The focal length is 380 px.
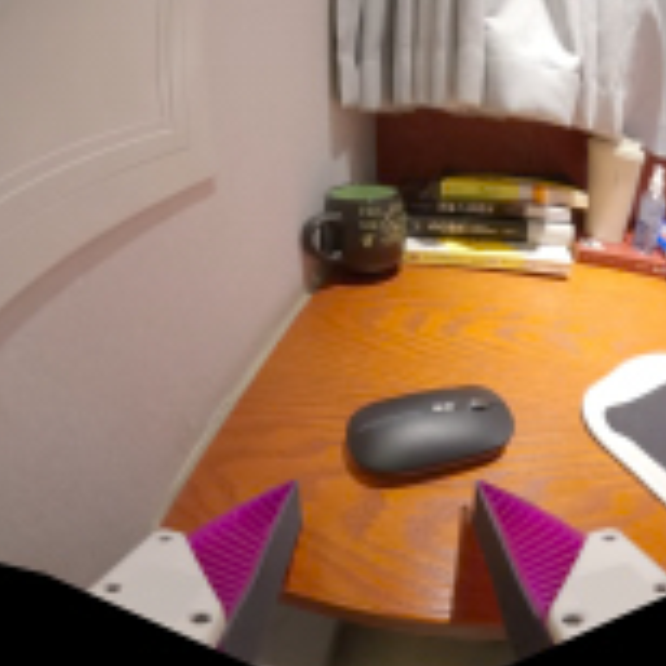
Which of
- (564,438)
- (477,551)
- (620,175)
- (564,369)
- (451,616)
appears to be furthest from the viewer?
(620,175)

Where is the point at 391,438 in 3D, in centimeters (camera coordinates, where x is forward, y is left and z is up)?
(20.9, -3.2, -6.1)

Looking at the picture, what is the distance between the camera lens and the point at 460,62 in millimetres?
308

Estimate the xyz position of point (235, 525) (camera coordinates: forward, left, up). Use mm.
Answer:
(116, 36, -66)

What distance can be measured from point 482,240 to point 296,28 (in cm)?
33.8

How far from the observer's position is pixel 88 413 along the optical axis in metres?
0.15

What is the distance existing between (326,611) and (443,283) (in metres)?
0.35

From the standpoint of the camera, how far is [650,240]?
1.263 feet

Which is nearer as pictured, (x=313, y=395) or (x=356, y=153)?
(x=313, y=395)

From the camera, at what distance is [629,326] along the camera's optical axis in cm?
30.7

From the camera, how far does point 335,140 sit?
0.43 metres

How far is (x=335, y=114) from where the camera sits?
0.41 metres

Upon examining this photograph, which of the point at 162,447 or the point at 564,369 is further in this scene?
the point at 564,369

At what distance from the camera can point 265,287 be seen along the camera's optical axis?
329mm

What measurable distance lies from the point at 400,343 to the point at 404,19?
0.40 m

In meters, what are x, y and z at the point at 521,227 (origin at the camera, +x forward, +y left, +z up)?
(0.420, -0.232, 0.136)

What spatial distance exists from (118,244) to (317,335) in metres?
0.21

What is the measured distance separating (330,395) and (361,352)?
5.7cm

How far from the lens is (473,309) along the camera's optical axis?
362mm

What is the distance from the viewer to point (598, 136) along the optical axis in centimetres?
37.0

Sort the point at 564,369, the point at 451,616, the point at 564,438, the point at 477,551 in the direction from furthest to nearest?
the point at 564,369 > the point at 564,438 > the point at 477,551 > the point at 451,616

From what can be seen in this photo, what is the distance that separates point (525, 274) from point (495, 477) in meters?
0.30

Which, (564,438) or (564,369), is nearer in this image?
(564,438)
